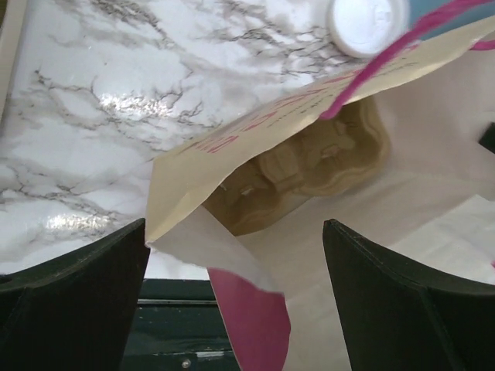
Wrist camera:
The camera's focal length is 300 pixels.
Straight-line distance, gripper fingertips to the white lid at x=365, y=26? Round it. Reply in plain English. The straight-line distance between the gripper tips and the white lid at x=365, y=26 is 34 cm.
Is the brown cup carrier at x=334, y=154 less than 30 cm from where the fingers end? Yes.
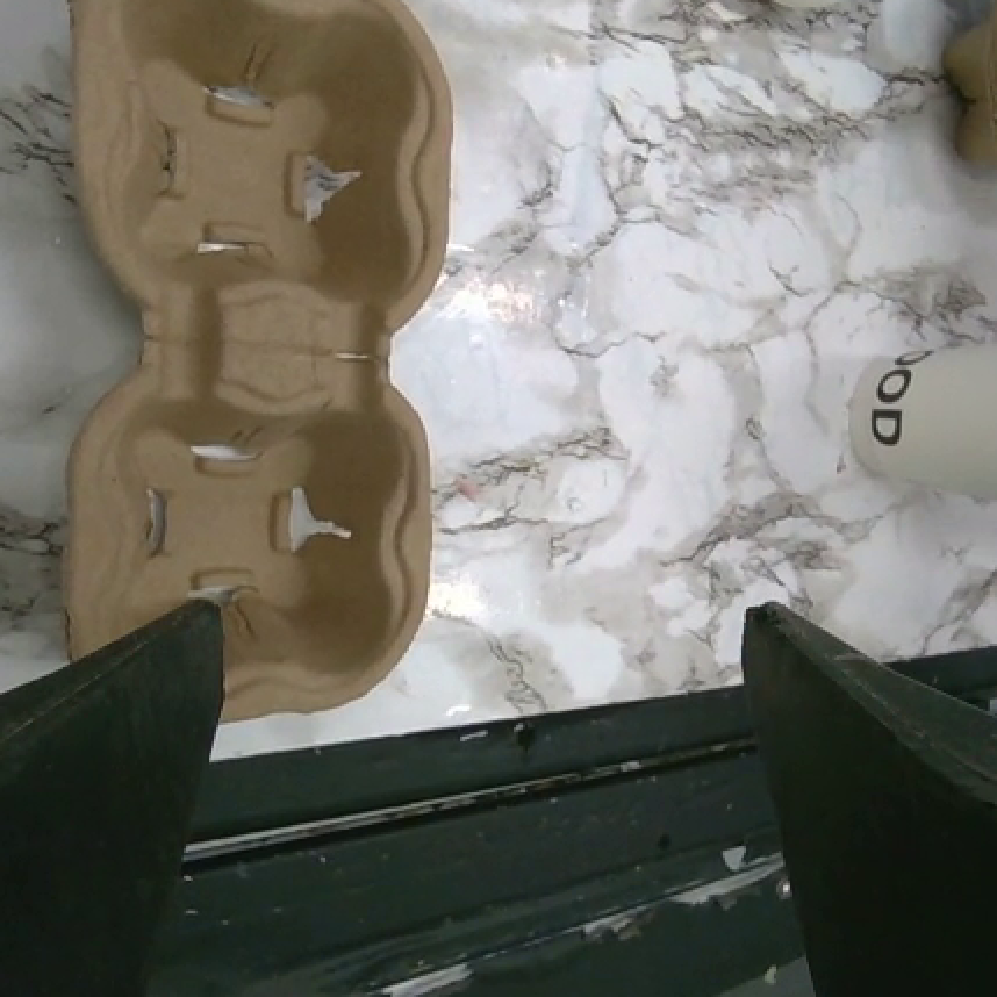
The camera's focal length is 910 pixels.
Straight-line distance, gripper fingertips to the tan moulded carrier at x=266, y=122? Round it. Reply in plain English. The straight-line distance between the gripper tips and the tan moulded carrier at x=266, y=122 is 20 cm.
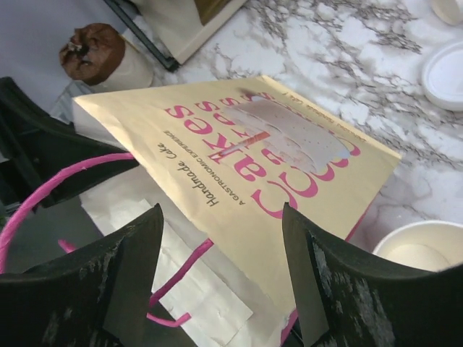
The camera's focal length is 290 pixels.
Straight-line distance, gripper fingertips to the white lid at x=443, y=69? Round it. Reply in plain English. The straight-line distance between the gripper tips and the white lid at x=443, y=69 is 39 cm.
